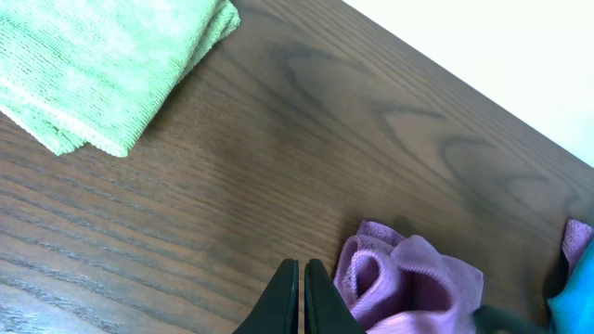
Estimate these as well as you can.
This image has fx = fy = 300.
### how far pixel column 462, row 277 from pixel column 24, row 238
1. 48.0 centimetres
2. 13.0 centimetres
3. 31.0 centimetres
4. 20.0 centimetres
3

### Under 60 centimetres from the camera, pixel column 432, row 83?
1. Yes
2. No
1

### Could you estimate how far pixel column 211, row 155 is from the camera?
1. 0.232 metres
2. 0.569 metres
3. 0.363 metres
1

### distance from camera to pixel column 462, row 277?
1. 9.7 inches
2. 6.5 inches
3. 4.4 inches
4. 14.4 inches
1

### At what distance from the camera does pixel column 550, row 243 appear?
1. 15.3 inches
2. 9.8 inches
1

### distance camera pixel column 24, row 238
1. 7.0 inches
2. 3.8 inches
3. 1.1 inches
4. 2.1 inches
1

